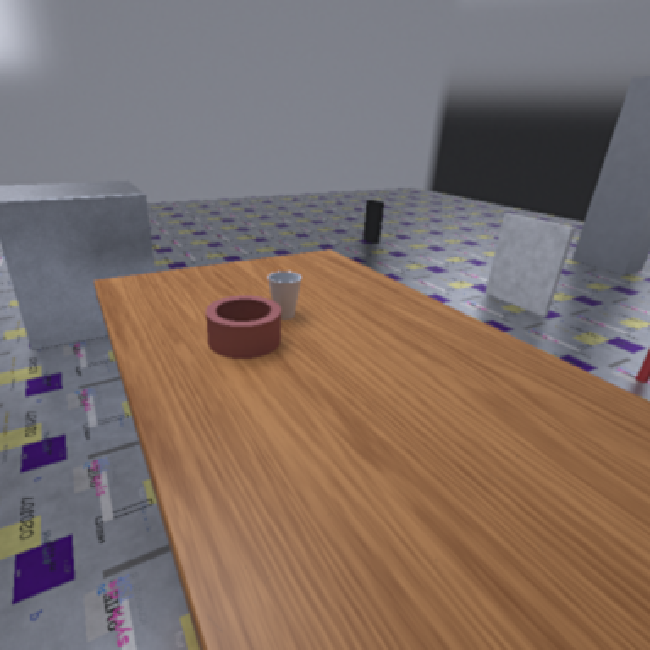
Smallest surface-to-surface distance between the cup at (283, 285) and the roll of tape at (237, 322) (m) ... 0.029 m
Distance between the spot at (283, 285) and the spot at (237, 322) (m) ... 0.118 m
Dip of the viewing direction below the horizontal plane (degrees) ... 26°
